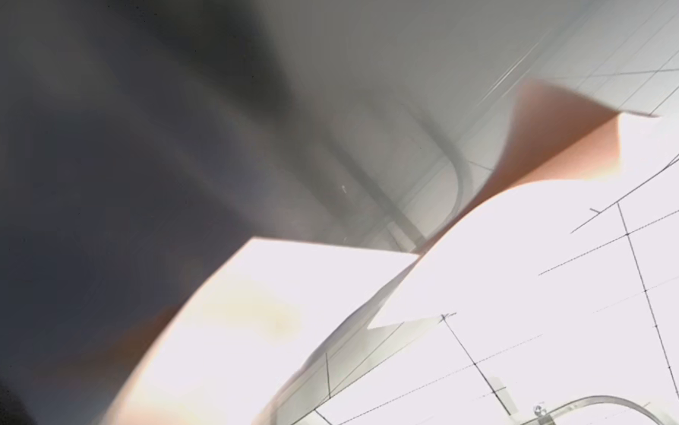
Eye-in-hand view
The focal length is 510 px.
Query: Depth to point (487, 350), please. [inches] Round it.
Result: About 21 in.
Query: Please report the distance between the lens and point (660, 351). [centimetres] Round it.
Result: About 58 cm.
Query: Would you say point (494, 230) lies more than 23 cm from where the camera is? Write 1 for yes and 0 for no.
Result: 0
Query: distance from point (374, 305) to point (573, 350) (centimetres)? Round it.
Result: About 46 cm.
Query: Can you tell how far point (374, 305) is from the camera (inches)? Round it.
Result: About 6 in.
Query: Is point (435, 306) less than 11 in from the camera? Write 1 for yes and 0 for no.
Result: 1
